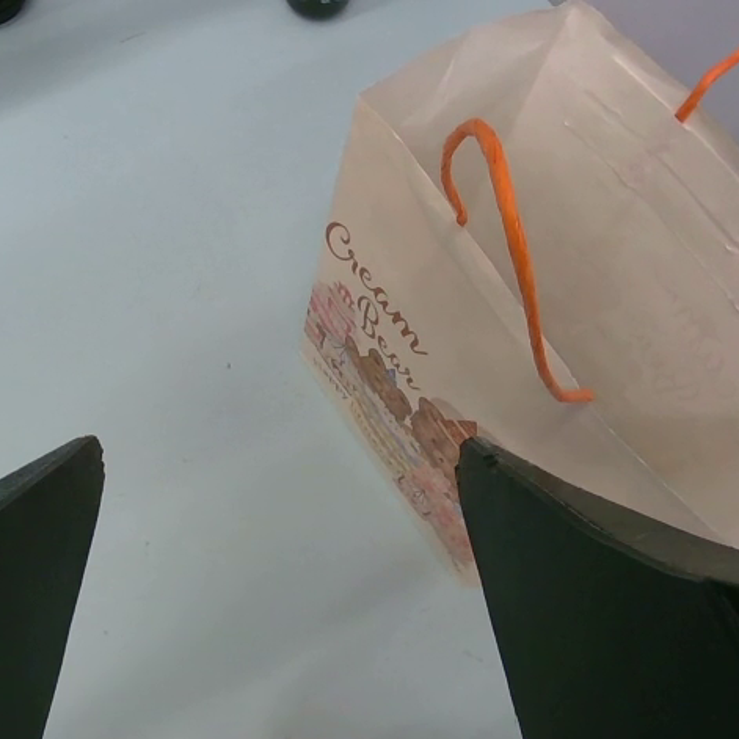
(1) Tell me the sideways offset of the bag @ (647, 267) relative to the end effector.
Solution: right 0.181 metres
(2) how far forward must the claw go to be level with the bag @ (647, 267)
Solution: 0.152 metres
